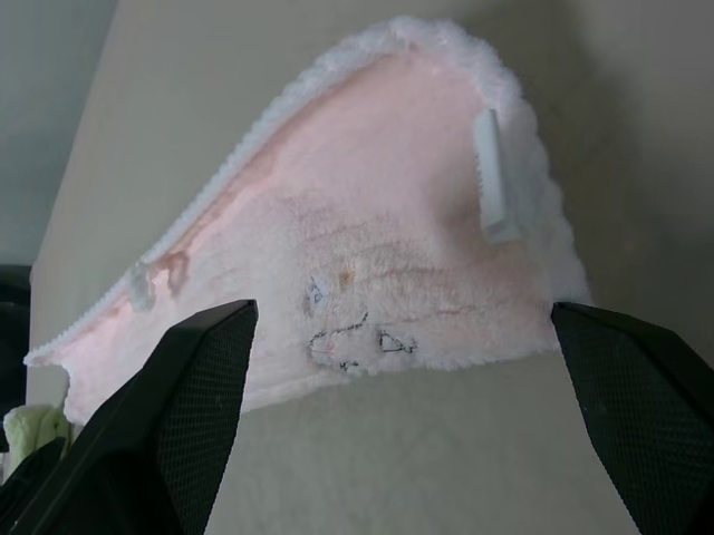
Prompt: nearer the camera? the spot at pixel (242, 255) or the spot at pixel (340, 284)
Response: The closer one is the spot at pixel (340, 284).

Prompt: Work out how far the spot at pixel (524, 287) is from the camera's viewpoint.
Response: The depth is 100 millimetres.

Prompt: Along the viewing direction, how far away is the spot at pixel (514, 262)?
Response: Approximately 102 millimetres.

